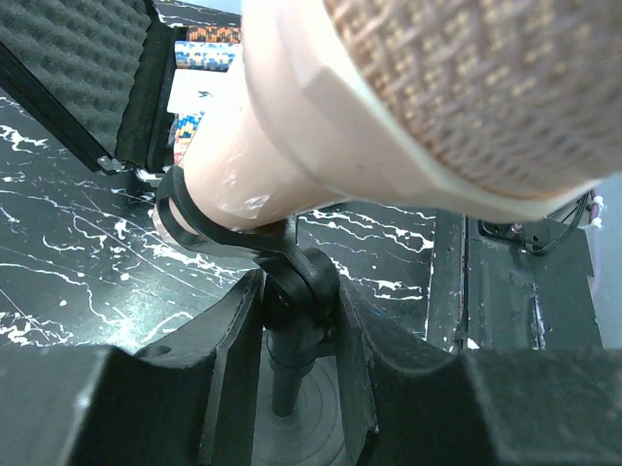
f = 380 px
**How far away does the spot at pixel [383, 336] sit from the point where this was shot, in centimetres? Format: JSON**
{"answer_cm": 8.3}

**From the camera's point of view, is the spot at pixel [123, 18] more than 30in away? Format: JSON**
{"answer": false}

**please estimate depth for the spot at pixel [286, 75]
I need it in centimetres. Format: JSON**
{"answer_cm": 5.6}

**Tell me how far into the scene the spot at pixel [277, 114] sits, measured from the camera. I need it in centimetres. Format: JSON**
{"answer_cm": 6.1}

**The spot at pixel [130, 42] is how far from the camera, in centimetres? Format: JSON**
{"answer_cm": 43.5}

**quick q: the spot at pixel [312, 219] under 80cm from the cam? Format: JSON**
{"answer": true}

